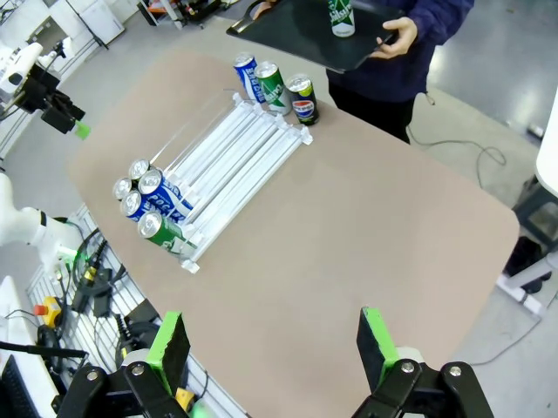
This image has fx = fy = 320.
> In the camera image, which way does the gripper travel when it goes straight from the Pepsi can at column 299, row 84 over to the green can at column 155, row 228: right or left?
left
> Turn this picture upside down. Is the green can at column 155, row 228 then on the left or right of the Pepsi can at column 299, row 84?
right
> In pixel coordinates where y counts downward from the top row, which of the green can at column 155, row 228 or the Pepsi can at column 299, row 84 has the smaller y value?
the Pepsi can
